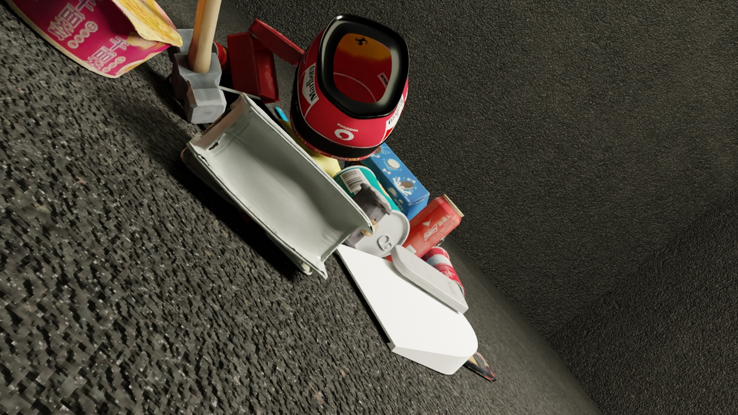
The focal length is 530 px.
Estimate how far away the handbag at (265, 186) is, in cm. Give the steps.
Edge pixels: (187, 143), (327, 277)
True span across the line of sight ≈ 21.1 cm
Span in pixels = √((327 − 187)² + (277 − 143)²) = 194 px
Distance from the camera = focal length × true span ÷ span in pixels = 530 × 21.1 ÷ 194 = 57.6 cm
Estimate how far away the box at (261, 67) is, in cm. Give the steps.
Edge pixels: (233, 33), (294, 65)
True span across the line of sight ≈ 13.5 cm
Span in pixels = √((294 − 233)² + (65 − 33)²) = 69 px
Distance from the camera = focal length × true span ÷ span in pixels = 530 × 13.5 ÷ 69 = 103.7 cm
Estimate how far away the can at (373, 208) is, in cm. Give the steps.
Edge pixels: (368, 168), (368, 253)
True span across the line of sight ≈ 14.9 cm
Span in pixels = 253 − 168 = 85 px
Distance from the camera = focal length × true span ÷ span in pixels = 530 × 14.9 ÷ 85 = 92.9 cm
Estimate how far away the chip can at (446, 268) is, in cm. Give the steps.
Edge pixels: (422, 256), (464, 293)
True span across the line of sight ≈ 13.0 cm
Span in pixels = √((464 − 422)² + (293 − 256)²) = 56 px
Distance from the camera = focal length × true span ÷ span in pixels = 530 × 13.0 ÷ 56 = 123.0 cm
